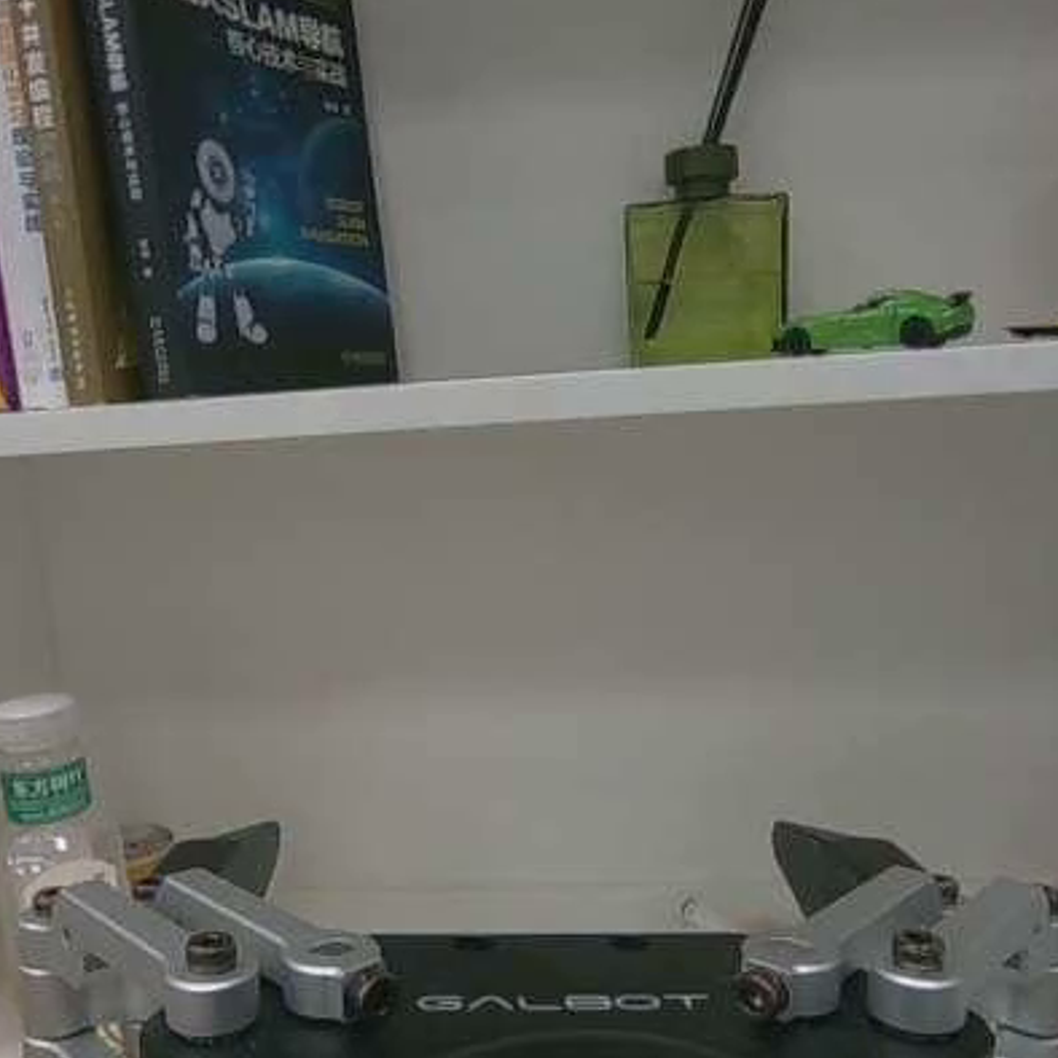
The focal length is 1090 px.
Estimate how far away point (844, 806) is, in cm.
71.1
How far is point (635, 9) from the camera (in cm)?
61.0
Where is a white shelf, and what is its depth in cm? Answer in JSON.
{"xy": [527, 398], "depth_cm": 41.3}
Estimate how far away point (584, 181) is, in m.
0.63
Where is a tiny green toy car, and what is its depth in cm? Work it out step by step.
Pixel: (871, 323)
Opposite edges: (786, 328), (976, 314)
Apparent span = √((976 − 786)² + (328 − 314)²) = 191 px
Physical span ≈ 7.4 cm
Depth = focal length × physical span ÷ apparent span = 1090 × 7.4 ÷ 191 = 42.2 cm
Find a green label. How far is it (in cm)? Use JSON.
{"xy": [38, 812], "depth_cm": 52.2}
